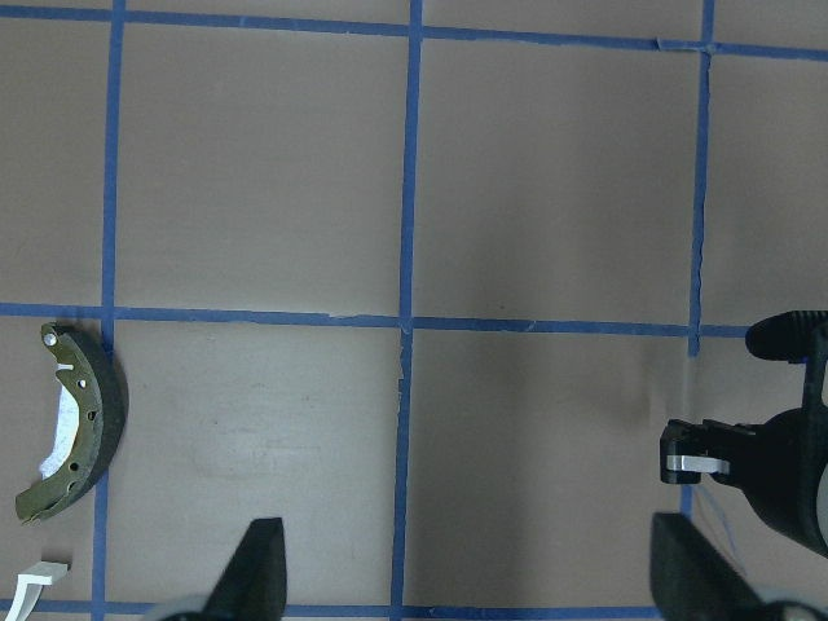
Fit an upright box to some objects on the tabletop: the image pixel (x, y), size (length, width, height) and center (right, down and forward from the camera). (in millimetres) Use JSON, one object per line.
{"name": "curved metal brake shoe", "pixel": [86, 371], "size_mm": [152, 68, 27], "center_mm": [-264, 91, 471]}

